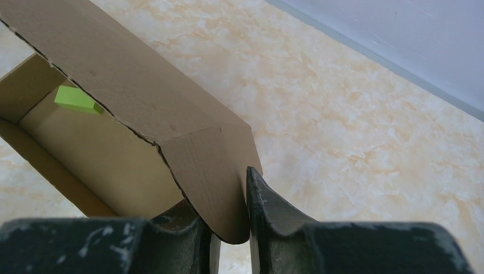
How far should you strafe to line up with the cardboard at (160, 114)? (in centimeters) Tell me briefly. 2.7 cm left, roughly.
